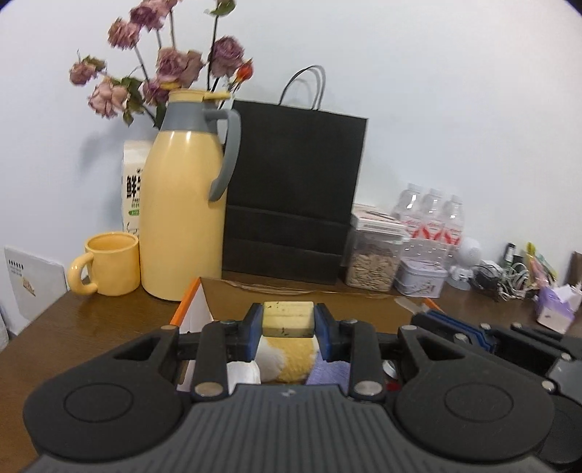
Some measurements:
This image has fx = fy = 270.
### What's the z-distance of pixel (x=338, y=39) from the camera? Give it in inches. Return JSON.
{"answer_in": 19.1}

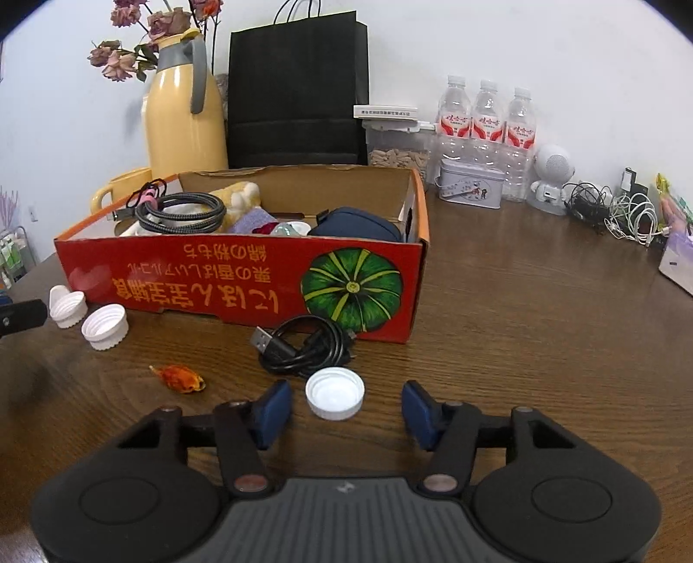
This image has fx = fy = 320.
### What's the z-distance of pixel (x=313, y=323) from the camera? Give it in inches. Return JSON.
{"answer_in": 7.8}

